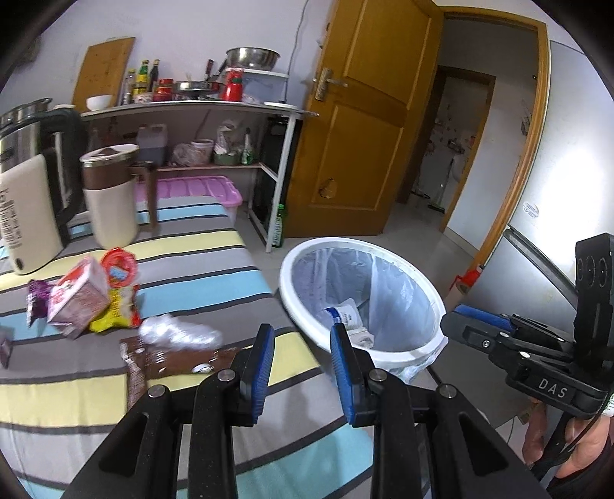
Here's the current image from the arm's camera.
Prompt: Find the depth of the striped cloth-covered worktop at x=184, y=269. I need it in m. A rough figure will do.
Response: 0.26 metres

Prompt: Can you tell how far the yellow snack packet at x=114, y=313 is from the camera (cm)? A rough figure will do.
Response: 16 centimetres

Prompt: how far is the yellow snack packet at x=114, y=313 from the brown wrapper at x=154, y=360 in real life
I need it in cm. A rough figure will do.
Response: 6 centimetres

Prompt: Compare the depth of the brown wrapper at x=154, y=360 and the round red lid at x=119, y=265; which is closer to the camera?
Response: the brown wrapper

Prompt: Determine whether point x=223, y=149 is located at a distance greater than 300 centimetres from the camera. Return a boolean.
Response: false

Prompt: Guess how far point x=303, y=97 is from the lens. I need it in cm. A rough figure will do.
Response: 116 centimetres

